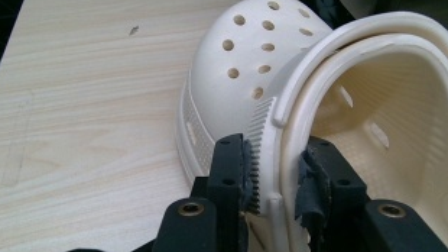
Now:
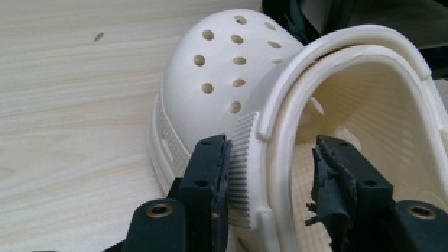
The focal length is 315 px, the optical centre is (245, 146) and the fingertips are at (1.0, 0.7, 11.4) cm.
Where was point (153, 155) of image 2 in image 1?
[180, 143]
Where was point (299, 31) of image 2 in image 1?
[332, 18]
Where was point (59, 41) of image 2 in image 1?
[96, 35]
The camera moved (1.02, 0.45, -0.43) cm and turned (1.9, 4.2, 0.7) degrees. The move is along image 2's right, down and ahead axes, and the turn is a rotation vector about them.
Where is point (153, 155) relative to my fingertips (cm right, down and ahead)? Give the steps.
Same point in image 1: (180, 143)
Lens distortion: small
Corrected for the turn = (180, 143) rotated by (-1.9, -4.2, -0.7) degrees = (156, 154)
Parallax in x = 156 − 153 = 3 px, too small to triangulate
Depth by eye ≈ 18.3 cm
Right of the camera = (x − centre x) × depth ÷ focal length = (153 − 245) × 18.3 ÷ 315 = -5.3 cm
Down from the camera = (y − centre y) × depth ÷ focal length = (155 − 146) × 18.3 ÷ 315 = 0.5 cm
From the fingertips = (right, down, depth) − fingertips = (-5.3, 0.5, 18.3) − (1.0, 0.7, 11.4) = (-6.3, -0.2, 6.9) cm
Would the fingertips close on that exact spot? no
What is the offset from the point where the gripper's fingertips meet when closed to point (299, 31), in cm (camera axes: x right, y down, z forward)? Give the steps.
Same point in image 1: (332, 18)
Lens distortion: small
Corrected for the turn = (332, 18) rotated by (-1.9, -4.2, -0.7) degrees = (305, 31)
Parallax in x = 305 − 299 = 6 px, too small to triangulate
Depth by eye ≈ 29.1 cm
Right of the camera = (x − centre x) × depth ÷ focal length = (299 − 245) × 29.1 ÷ 315 = 5.0 cm
Down from the camera = (y − centre y) × depth ÷ focal length = (31 − 146) × 29.1 ÷ 315 = -10.6 cm
From the fingertips = (right, down, depth) − fingertips = (5.0, -10.6, 29.1) − (1.0, 0.7, 11.4) = (4.0, -11.3, 17.7) cm
Would the fingertips close on that exact spot? no
